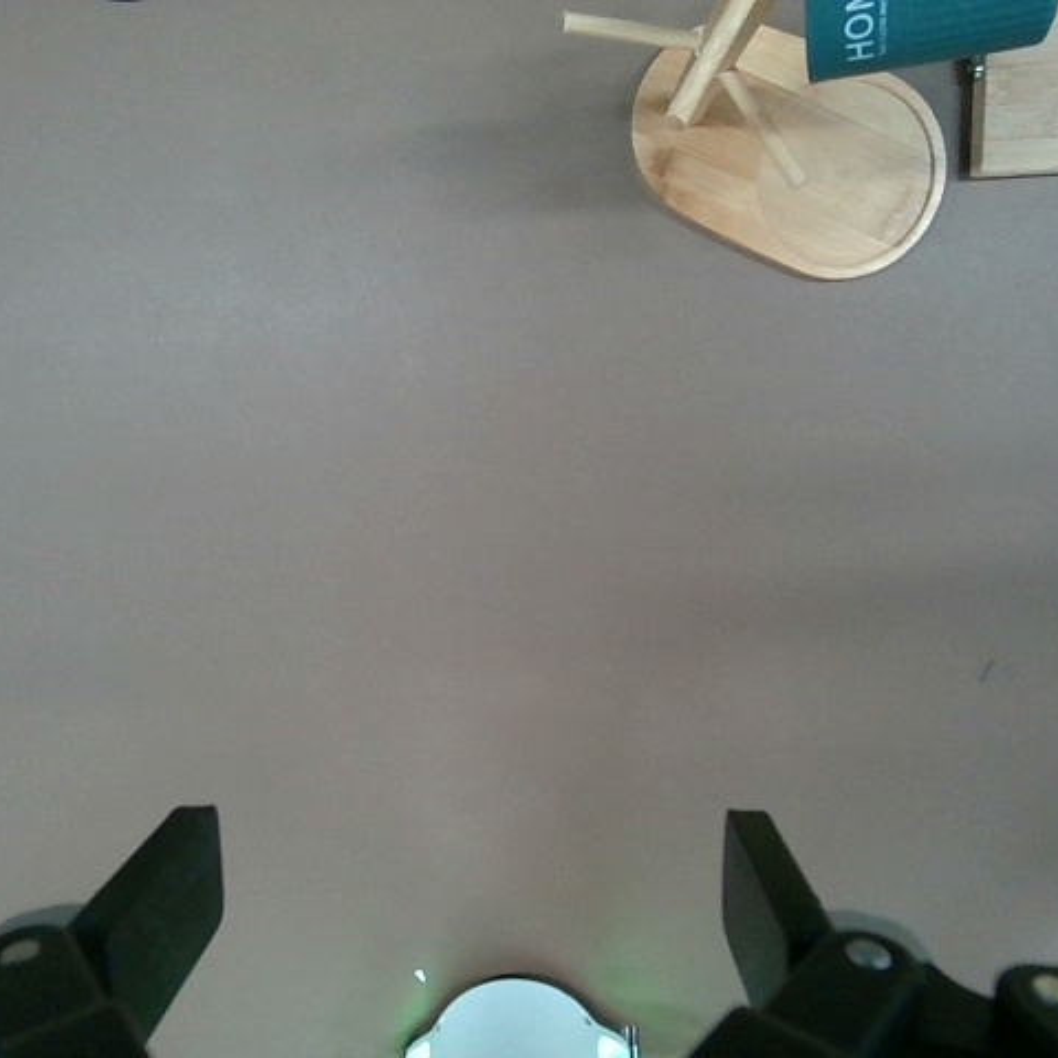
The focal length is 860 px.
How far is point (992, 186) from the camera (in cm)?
58.3
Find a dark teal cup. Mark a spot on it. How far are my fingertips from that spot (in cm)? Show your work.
Where the fingertips would meet: at (471, 861), depth ≈ 16.4 cm
Dark teal cup: at (854, 34), depth ≈ 35.9 cm
Forward = object depth − fingertip depth = 35.9 − 16.4 = 19.5 cm
Right of the fingertips ≈ 15.0 cm
Down from the fingertips ≈ -27.6 cm
Straight-line distance = √(forward² + right² + down²) = √(19.5² + 15.0² + (-27.6)²) = 37.0 cm
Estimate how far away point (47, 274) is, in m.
0.610
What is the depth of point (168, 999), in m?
0.132
